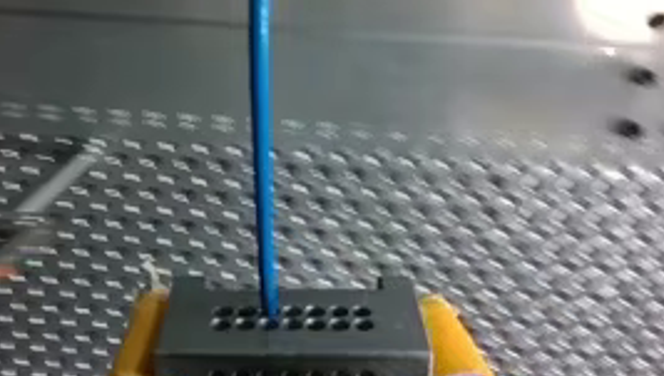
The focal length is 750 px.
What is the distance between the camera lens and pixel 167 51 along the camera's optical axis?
41.2 cm

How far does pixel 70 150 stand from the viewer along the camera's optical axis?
0.428 metres

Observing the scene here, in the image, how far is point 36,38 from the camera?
1.340 ft

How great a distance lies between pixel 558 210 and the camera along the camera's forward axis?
44.5 cm

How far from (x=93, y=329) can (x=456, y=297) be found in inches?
9.00

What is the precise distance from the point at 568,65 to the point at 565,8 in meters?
0.030

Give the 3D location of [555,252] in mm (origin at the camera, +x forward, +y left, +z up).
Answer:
(454, -132, -39)

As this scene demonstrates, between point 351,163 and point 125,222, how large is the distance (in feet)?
0.463

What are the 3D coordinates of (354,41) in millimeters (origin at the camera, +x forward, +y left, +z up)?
(412, -12, 80)

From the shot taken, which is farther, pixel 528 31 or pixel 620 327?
pixel 620 327

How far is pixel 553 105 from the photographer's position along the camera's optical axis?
425 mm

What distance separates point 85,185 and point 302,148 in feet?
0.429

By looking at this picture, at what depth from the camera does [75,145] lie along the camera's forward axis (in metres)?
0.427

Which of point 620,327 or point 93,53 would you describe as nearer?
point 93,53

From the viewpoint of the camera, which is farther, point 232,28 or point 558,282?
point 558,282

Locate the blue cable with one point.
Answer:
(262, 100)

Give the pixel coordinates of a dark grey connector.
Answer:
(294,337)

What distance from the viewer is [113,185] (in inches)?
17.13

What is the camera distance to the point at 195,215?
442 millimetres
